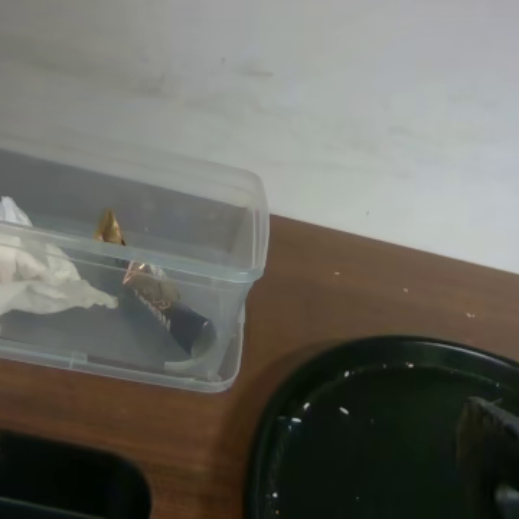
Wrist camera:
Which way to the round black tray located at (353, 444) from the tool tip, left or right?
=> For the round black tray located at (353, 444), it's right.
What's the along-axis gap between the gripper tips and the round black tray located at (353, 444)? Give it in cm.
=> That'd be 16.1 cm.
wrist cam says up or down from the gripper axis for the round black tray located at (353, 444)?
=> Move the hand down.
